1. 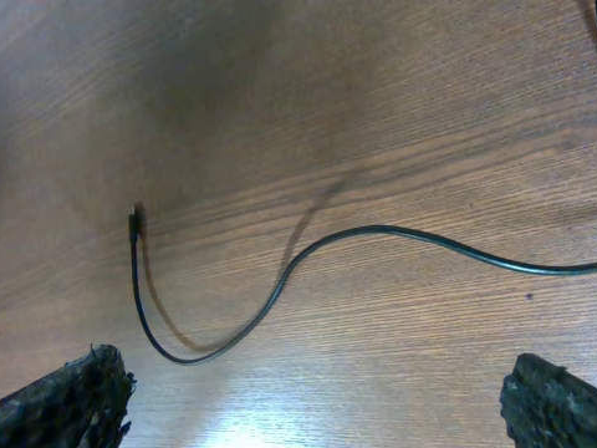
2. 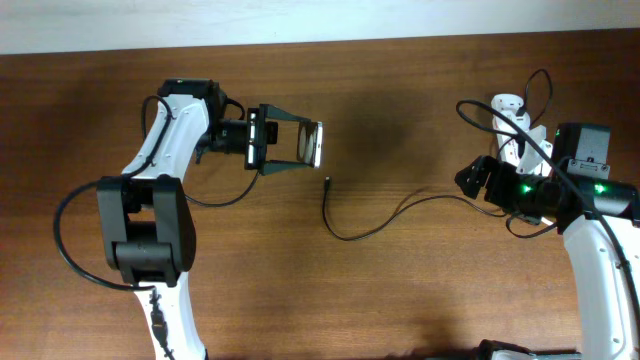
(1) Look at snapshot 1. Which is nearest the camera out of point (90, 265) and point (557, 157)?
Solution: Point (557, 157)
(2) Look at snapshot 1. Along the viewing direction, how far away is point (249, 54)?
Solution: Around 30.7 cm
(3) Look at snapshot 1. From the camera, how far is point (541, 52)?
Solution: Around 21.4 cm
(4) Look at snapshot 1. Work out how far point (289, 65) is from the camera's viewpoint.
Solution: Around 29.1 cm
